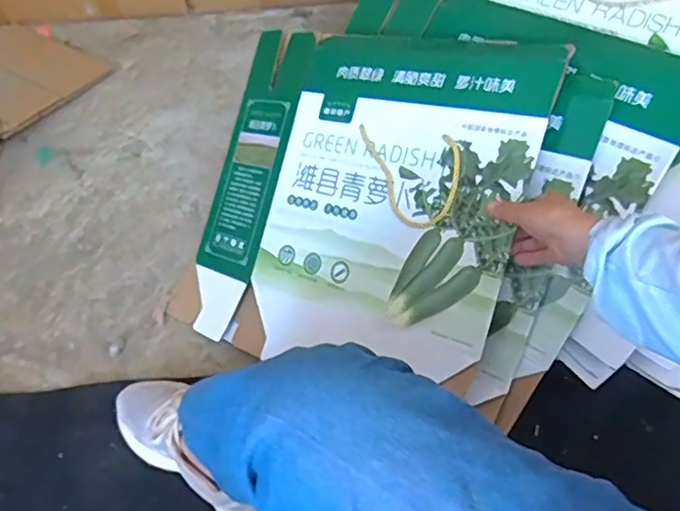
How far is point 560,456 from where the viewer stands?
71.7cm

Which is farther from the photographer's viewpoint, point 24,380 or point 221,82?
point 221,82

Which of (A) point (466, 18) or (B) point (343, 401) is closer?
(B) point (343, 401)

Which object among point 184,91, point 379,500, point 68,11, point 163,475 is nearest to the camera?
point 379,500

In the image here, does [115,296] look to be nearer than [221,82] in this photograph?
Yes

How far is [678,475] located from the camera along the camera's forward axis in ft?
2.284

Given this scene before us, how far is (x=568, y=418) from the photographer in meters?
0.725

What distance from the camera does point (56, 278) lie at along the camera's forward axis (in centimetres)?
91.2

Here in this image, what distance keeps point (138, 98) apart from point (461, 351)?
2.591 feet

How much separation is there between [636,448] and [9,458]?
2.548 feet

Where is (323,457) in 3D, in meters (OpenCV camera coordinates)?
(-0.008, 0.107, 0.314)

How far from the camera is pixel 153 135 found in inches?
41.08

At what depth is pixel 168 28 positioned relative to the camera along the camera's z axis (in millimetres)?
1206

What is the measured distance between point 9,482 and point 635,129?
83.6 centimetres

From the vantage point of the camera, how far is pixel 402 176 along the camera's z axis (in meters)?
0.711

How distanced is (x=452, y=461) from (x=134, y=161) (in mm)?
860

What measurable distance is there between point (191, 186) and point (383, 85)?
15.89 inches

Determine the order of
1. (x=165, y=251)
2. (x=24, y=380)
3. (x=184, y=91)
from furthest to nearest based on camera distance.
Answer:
(x=184, y=91)
(x=165, y=251)
(x=24, y=380)

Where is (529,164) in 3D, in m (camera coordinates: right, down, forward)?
(0.203, -0.097, 0.629)

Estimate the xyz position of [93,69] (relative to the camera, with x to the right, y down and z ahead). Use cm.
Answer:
(-46.6, -35.3, 113.4)

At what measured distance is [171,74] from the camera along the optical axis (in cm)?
112.4

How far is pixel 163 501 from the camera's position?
2.334 feet

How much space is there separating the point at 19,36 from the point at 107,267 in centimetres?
61.3
